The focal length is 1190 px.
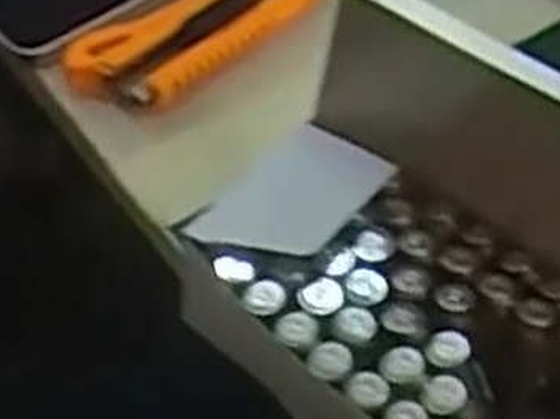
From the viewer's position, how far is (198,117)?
440 millimetres

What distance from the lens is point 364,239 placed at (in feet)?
1.18

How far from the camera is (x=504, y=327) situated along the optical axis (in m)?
0.35

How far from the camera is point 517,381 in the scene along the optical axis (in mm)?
359

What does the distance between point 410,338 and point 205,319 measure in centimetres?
7.6

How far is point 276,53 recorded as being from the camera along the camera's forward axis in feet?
1.50

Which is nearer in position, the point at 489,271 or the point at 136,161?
the point at 489,271

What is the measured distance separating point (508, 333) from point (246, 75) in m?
0.16

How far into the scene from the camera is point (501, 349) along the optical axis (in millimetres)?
355

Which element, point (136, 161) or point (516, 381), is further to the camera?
point (136, 161)

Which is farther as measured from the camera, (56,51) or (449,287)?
(56,51)

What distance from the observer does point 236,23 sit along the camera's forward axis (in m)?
0.45

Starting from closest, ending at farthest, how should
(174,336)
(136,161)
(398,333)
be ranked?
(398,333) → (136,161) → (174,336)

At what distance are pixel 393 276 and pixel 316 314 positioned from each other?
2.6 cm

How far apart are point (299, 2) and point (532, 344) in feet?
0.57

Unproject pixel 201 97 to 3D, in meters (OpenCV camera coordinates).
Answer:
(-0.030, -0.043, 0.454)

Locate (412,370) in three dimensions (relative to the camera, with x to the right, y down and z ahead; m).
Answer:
(0.037, 0.046, 0.339)

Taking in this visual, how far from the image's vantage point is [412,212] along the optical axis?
36.7 cm

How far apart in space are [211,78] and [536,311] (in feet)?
0.56

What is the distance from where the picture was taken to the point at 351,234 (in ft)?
1.17

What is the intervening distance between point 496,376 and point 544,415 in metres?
0.03

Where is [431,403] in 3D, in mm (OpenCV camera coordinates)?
(42, 54, 335)

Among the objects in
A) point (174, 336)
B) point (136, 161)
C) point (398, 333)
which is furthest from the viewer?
point (174, 336)
